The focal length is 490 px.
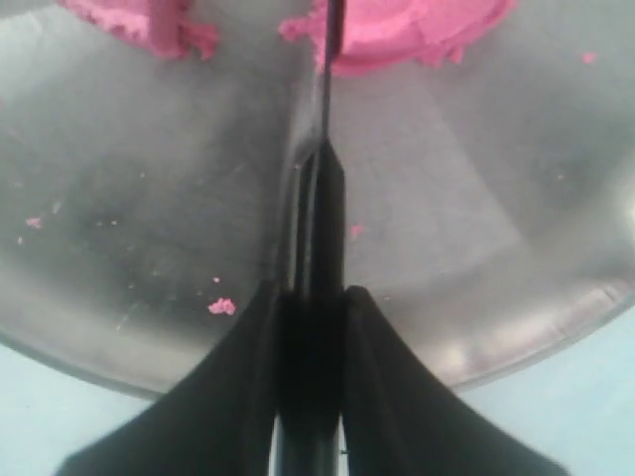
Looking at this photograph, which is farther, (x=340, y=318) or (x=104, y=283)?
(x=104, y=283)

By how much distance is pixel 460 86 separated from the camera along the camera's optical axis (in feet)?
0.414

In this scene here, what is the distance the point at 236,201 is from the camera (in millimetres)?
128

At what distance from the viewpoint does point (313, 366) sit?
0.101 m

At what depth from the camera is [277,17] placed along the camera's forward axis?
0.386 feet

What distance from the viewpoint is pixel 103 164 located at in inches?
4.80

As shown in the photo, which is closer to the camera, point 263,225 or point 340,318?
point 340,318

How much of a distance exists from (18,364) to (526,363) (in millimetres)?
142

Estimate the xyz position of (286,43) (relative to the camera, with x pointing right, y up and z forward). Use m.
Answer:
(-0.007, 0.042, 0.119)

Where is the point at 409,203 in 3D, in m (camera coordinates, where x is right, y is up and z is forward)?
(0.025, 0.003, 0.132)

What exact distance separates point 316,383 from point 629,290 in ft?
0.319

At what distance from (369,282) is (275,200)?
0.035 meters

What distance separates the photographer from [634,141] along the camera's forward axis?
0.435 ft

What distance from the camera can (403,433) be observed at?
2.55 inches

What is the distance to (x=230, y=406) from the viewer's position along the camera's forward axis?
0.073 m

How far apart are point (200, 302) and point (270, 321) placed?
0.041 m

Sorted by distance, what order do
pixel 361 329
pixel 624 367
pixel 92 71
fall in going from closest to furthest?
1. pixel 361 329
2. pixel 92 71
3. pixel 624 367
